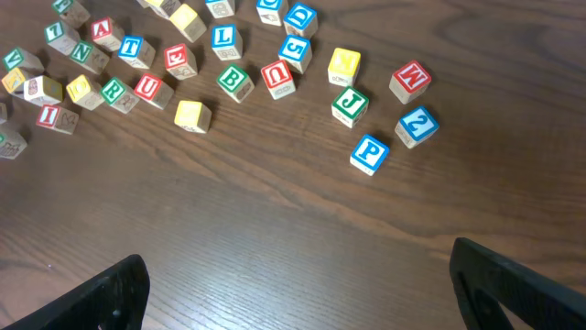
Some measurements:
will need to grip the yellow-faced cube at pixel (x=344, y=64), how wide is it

about 3.3 centimeters

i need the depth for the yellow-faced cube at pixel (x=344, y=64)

about 33.4 centimeters

